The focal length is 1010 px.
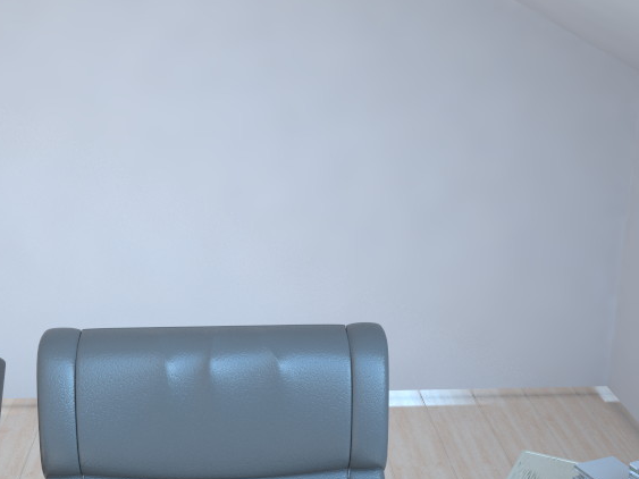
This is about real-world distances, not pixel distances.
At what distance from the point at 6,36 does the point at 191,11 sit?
2.51 ft

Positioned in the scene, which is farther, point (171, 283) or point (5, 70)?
point (171, 283)

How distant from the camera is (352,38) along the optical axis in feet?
13.9

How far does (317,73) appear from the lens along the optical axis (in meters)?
4.28

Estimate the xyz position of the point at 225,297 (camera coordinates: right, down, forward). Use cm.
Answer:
(-43, 26, 452)

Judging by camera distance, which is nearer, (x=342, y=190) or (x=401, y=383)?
(x=342, y=190)

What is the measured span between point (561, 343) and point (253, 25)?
2.03 m

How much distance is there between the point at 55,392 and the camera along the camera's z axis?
6.60ft

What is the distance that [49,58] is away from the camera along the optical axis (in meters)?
4.16

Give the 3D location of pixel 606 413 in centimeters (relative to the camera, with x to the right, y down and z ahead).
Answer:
(131, 80, 462)

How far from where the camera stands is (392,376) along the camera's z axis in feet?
15.4

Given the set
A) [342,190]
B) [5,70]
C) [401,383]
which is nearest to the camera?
[5,70]

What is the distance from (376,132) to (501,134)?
21.5 inches

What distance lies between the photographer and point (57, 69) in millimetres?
4173

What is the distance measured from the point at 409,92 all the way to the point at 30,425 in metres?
2.21

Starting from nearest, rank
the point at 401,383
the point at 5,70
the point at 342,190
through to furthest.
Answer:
the point at 5,70, the point at 342,190, the point at 401,383

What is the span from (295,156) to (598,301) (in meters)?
1.57

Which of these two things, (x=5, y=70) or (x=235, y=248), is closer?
(x=5, y=70)

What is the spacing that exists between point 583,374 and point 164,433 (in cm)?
316

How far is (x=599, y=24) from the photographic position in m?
3.50

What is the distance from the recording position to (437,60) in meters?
4.31

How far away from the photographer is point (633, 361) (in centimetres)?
450

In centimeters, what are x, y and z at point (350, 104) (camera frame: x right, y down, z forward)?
(13, -57, 433)
